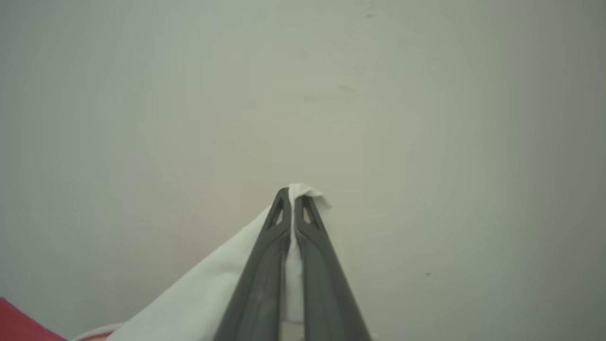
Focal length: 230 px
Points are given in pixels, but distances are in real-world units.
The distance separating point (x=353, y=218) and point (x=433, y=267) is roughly 162 mm.
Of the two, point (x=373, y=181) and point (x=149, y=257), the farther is point (x=149, y=257).
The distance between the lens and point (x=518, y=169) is 341 mm.
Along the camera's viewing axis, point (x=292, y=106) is 374 mm out.
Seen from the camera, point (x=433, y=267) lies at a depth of 389 mm.
